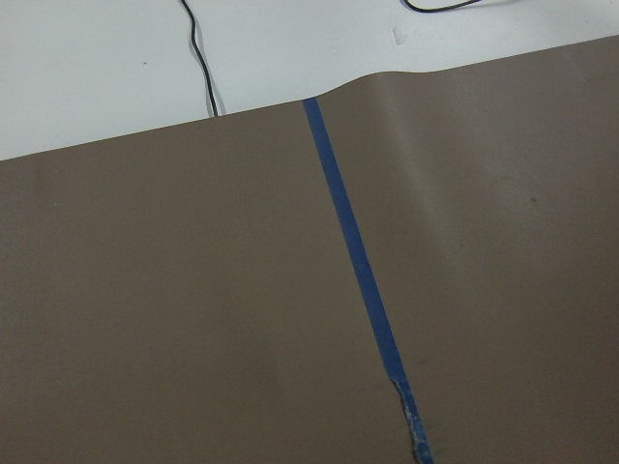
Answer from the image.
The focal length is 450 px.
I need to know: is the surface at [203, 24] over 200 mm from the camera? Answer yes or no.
yes

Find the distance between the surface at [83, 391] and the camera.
~249 mm

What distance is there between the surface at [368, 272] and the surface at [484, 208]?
~87 mm

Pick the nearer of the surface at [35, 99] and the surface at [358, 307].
the surface at [358, 307]

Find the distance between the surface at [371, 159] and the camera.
~304 mm

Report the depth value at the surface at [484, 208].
~289 mm

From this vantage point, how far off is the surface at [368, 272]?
~274 mm

